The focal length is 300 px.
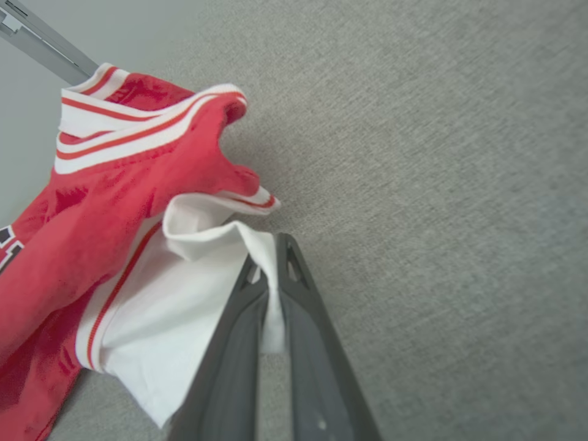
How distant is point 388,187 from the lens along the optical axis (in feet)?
0.395

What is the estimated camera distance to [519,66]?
0.114 metres

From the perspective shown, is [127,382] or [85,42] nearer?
[127,382]

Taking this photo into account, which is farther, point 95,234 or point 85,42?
point 85,42

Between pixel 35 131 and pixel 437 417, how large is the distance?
34.10 inches

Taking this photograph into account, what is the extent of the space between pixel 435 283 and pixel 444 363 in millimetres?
24

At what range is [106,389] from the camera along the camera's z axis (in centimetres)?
15.0

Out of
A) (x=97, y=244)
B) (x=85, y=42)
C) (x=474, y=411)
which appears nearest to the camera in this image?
(x=474, y=411)

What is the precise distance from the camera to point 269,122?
6.34 inches

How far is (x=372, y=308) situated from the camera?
0.361 ft

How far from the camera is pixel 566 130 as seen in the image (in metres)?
0.102

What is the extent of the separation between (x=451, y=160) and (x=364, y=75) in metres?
0.059

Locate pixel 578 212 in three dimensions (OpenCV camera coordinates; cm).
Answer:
(8.4, -0.2, 9.5)

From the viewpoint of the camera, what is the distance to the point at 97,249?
113 mm

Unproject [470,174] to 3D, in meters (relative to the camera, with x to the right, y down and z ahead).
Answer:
(0.060, -0.016, 0.110)

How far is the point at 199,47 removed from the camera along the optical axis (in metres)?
0.240

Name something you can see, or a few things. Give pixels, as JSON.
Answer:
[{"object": "white cloth", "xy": [165, 306]}]

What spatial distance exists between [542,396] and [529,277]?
0.033 metres
